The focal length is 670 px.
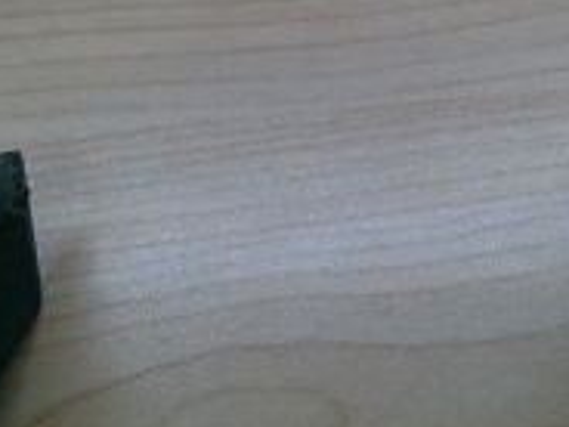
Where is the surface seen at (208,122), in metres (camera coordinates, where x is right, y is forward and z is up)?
(-0.012, 0.108, 0.015)

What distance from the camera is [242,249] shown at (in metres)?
0.10

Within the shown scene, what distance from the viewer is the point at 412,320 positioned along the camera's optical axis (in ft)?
0.32

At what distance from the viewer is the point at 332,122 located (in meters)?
0.11

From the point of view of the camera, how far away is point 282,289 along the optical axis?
0.322ft

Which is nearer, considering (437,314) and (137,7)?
(437,314)

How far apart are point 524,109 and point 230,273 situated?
0.177ft

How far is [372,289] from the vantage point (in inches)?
3.85

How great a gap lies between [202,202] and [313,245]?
18 mm

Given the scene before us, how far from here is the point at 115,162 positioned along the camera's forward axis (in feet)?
0.35

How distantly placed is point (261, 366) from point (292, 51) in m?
0.05

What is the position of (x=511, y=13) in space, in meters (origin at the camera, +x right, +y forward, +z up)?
(0.040, 0.114, 0.035)

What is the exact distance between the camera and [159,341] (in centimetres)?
9.6

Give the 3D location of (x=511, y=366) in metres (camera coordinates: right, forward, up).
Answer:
(0.031, 0.093, -0.021)

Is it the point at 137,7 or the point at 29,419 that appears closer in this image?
the point at 29,419

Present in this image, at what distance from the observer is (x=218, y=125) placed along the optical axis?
0.353 ft

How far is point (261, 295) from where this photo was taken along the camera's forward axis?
9.8 cm

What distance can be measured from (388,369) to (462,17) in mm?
61

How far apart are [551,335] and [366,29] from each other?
0.06 metres

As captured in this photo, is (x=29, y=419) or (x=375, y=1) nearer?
(x=29, y=419)
